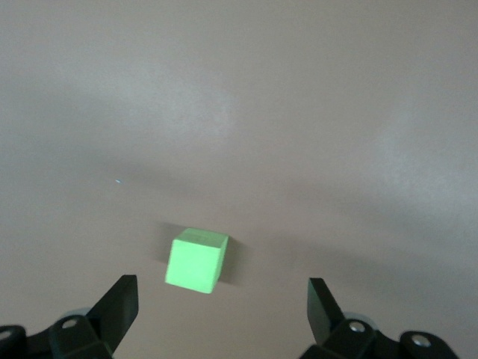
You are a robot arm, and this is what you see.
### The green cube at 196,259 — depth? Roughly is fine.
~35 cm.

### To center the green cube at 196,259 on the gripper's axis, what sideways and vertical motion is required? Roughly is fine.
5 cm left, 5 cm down.

